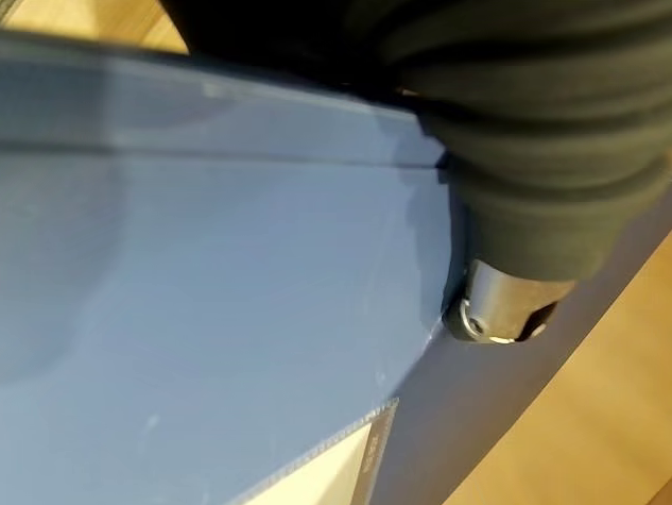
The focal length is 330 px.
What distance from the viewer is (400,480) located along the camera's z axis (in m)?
0.146

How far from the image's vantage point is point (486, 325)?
0.097 meters

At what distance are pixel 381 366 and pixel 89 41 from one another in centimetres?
9.8

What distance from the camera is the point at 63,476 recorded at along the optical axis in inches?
2.52

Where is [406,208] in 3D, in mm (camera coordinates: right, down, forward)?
(17, -10, 79)

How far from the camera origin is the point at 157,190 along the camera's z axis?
0.054 meters

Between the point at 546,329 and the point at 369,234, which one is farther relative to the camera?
the point at 546,329

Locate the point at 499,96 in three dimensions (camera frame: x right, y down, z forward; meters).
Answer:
(0.027, -0.025, 0.055)

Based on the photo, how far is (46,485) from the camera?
0.206ft

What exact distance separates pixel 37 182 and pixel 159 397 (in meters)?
0.046

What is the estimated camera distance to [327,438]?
10.3 centimetres

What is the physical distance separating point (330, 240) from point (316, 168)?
0.054ft

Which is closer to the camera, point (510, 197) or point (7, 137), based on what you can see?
point (7, 137)

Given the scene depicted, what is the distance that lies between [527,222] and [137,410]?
0.090 meters

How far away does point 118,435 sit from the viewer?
6.7 centimetres

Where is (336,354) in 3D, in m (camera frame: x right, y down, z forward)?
(0.000, 0.028, 0.091)

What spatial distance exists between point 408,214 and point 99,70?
0.061 meters

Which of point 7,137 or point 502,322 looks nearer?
point 7,137

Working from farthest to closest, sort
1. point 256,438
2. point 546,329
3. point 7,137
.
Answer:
point 546,329
point 256,438
point 7,137

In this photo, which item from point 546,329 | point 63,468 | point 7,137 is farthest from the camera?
point 546,329

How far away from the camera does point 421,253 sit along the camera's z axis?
0.088 metres

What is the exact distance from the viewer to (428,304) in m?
0.101

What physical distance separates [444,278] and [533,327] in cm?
3.0
